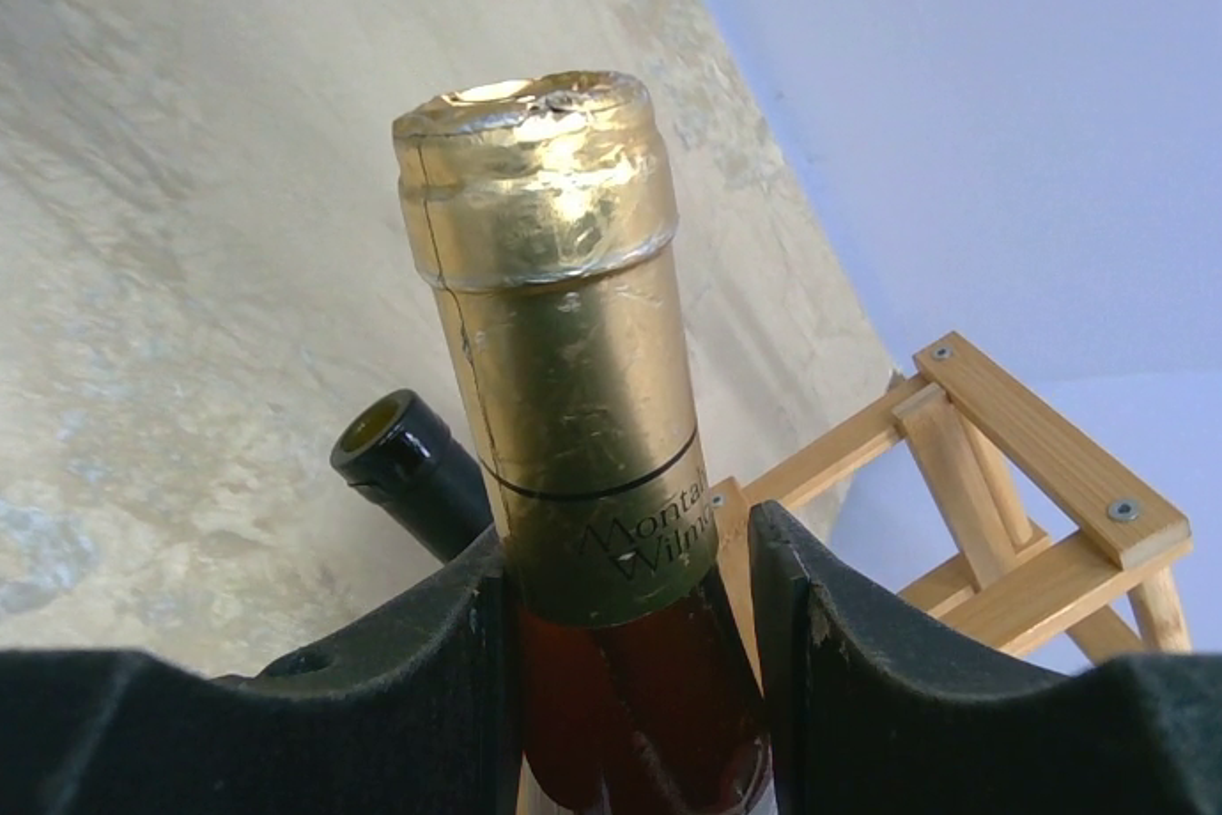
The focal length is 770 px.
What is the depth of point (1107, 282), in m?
0.48
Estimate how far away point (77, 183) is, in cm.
22.4
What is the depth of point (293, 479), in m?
0.27
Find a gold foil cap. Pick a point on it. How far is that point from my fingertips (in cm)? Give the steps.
Where the fingertips would meet: pixel (647, 516), depth ≈ 15.0 cm
Gold foil cap: pixel (539, 204), depth ≈ 7.9 cm
Forward = object depth − fingertip depth = 7.9 − 15.0 = -7.1 cm
Right of the fingertips ≈ -1.0 cm
Down from the fingertips ≈ -3.9 cm
Straight-line distance = √(forward² + right² + down²) = √((-7.1)² + (-1.0)² + (-3.9)²) = 8.2 cm
